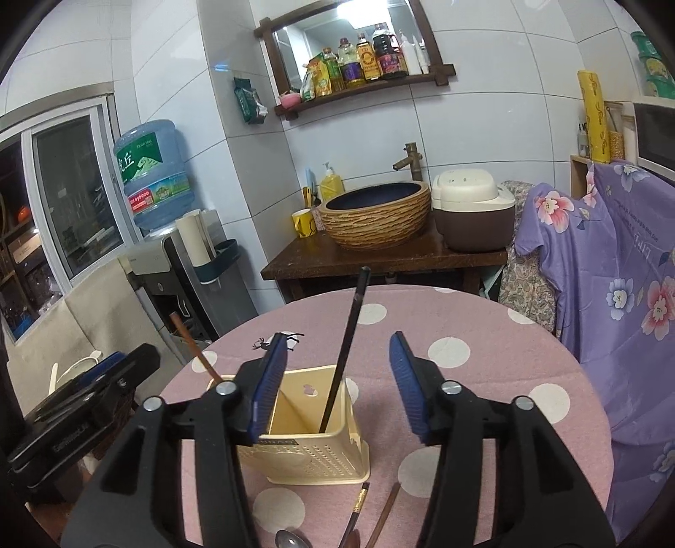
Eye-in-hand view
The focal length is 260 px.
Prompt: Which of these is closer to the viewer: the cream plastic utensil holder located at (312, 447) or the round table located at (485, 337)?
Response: It looks like the cream plastic utensil holder is nearer.

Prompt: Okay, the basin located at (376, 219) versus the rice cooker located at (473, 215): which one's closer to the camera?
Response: Should be the rice cooker.

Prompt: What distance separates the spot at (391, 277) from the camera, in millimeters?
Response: It's roughly 773 mm from the lens.

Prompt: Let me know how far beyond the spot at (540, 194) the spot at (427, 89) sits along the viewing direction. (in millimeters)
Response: The gap is 245 mm.

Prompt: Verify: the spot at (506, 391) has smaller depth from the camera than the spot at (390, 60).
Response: yes

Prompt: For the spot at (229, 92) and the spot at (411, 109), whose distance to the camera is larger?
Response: The spot at (411, 109) is the more distant one.

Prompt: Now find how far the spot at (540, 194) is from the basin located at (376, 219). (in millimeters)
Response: They're about 507 mm apart.

